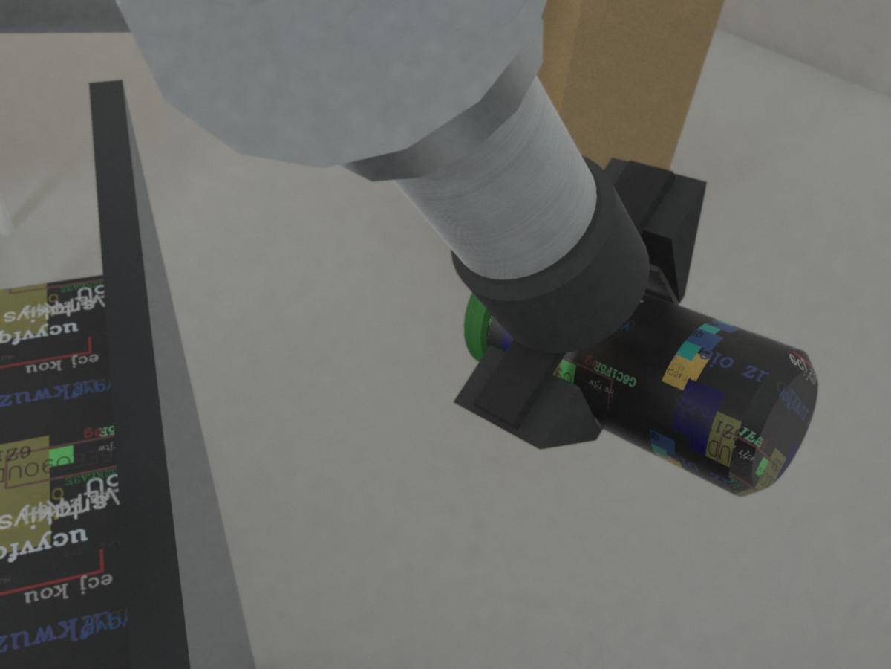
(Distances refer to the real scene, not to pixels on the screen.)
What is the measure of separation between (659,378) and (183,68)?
0.767 feet

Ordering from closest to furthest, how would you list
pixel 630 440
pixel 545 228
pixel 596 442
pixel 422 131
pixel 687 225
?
pixel 422 131
pixel 545 228
pixel 687 225
pixel 630 440
pixel 596 442

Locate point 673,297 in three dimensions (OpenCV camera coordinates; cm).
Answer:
(9.9, -1.6, 38.3)

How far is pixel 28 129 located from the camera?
2.02 meters

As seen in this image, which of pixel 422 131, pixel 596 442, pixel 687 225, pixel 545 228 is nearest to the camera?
pixel 422 131

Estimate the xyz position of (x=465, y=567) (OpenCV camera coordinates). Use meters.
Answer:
(0.032, 0.364, 1.377)

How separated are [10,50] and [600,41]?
1.57m

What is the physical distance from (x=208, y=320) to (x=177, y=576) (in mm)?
1390

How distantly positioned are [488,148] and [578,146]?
143.8cm

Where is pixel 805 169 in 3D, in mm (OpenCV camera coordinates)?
(878, -402, 2144)

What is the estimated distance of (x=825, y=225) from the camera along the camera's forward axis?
6.578 feet

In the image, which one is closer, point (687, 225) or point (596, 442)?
point (687, 225)

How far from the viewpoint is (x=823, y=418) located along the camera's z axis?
1629 millimetres

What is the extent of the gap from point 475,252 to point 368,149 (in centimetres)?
8.5

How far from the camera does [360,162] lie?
0.23 metres

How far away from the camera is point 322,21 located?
6.80 inches

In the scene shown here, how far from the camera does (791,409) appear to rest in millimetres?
340

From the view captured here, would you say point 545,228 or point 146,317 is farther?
point 146,317

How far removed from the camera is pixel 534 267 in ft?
0.93

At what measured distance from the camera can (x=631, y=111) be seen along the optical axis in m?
1.60

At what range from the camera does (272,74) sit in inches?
6.93

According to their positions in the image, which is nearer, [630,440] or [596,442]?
[630,440]

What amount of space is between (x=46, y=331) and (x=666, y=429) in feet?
1.47
